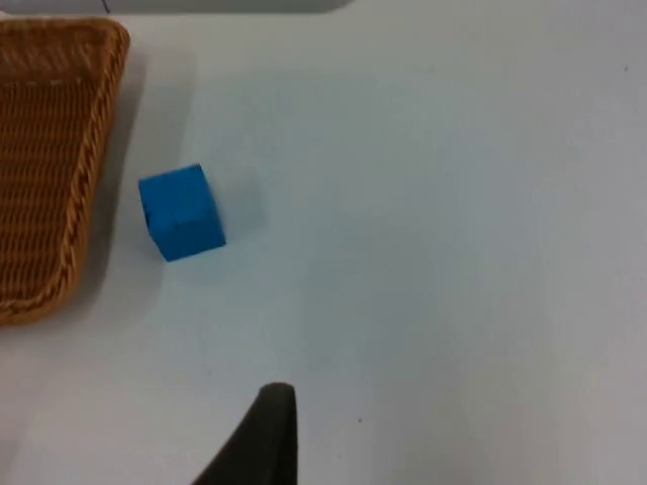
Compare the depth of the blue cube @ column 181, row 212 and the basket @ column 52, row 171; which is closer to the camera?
The blue cube is closer to the camera.
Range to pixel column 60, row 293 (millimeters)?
420 millimeters from the camera.
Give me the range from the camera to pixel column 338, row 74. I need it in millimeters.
It's roughly 580 millimeters from the lens.
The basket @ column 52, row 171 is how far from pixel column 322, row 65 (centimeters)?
26.2 centimeters
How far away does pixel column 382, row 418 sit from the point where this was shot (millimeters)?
Around 418 millimeters.
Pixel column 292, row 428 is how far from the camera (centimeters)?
Depth: 10.2 centimeters.
